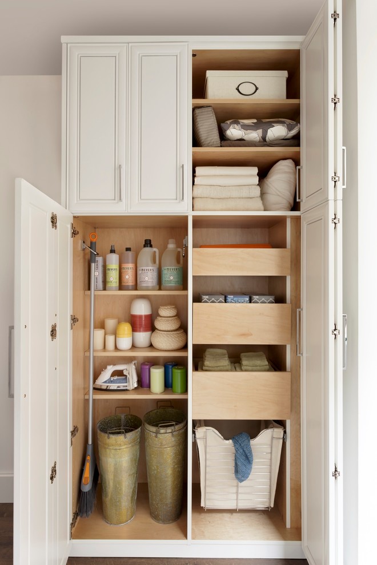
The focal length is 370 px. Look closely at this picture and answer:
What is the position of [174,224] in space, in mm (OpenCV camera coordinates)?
(-80, -333, 2119)

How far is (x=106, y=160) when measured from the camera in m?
1.78

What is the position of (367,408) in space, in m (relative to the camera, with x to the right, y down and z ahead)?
(0.70, 0.49, 1.43)

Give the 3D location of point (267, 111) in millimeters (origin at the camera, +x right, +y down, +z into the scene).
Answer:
(405, -884, 1898)

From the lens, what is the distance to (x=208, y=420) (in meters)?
2.25

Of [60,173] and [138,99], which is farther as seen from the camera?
[60,173]

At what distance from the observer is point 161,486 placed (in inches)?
74.7

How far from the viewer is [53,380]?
1491 mm

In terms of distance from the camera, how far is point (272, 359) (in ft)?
7.09

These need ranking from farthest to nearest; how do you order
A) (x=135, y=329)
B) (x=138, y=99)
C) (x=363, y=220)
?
(x=135, y=329), (x=138, y=99), (x=363, y=220)

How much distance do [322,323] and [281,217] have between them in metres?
0.61

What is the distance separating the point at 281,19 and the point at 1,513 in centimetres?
315

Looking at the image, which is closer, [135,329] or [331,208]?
[331,208]

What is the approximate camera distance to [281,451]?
1908mm

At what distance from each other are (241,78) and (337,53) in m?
0.52

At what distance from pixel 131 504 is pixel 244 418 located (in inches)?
29.9

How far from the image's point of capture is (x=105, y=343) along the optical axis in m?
2.12

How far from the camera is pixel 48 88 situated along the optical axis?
2.24 m

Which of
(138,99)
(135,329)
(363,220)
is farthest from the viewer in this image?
(135,329)

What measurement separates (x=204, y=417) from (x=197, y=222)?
40.6 inches

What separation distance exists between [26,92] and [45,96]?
12cm

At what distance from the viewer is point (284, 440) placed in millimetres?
1870

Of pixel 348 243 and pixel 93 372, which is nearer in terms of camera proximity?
pixel 348 243
